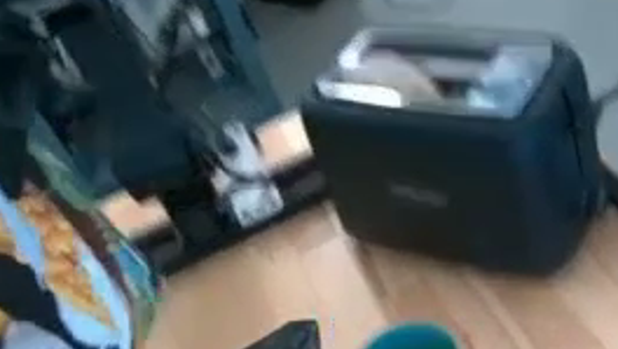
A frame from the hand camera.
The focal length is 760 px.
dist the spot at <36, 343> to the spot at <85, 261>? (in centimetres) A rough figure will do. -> 7 centimetres
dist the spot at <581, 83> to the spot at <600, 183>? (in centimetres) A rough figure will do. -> 10 centimetres
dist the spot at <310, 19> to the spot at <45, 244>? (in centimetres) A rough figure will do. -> 286 centimetres
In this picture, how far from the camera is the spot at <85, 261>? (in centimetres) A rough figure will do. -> 42 centimetres
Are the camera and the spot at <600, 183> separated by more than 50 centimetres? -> yes
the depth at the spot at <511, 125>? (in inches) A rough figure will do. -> 22 inches
